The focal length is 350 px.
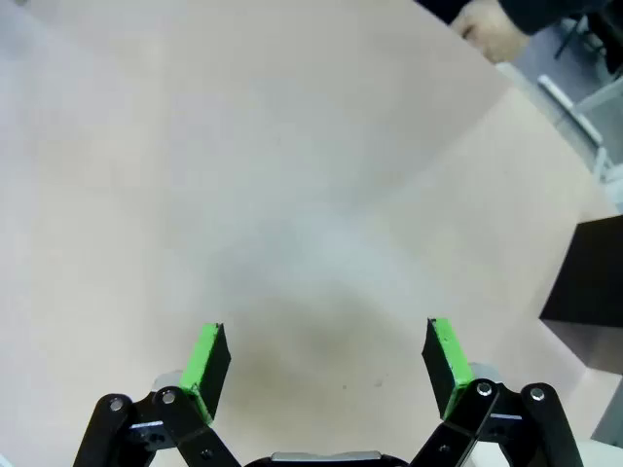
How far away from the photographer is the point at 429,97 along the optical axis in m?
0.281

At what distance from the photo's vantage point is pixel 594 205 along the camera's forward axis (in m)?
0.301

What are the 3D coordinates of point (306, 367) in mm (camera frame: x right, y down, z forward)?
(-4, 91, 246)

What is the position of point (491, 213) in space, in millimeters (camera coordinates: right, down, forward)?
(154, -23, 278)

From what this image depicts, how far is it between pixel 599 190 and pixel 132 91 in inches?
18.83

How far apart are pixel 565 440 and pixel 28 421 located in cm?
35.8

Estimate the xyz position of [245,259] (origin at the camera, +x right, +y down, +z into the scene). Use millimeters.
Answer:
(-46, 13, 248)

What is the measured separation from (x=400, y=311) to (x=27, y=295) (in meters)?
0.299

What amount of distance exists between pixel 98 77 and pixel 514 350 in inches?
17.10

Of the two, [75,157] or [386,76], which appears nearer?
[75,157]

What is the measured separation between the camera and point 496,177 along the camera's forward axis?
0.283 metres

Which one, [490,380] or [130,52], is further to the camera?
[130,52]

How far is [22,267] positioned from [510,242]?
1.358ft

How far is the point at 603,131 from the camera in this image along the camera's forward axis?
4.211 ft

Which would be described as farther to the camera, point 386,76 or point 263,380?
point 386,76

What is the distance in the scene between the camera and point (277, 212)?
0.254 m

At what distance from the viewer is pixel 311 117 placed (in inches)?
10.40

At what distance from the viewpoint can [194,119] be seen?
0.252m

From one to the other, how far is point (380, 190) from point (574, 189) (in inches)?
8.90

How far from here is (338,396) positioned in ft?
0.810

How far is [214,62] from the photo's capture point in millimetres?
258
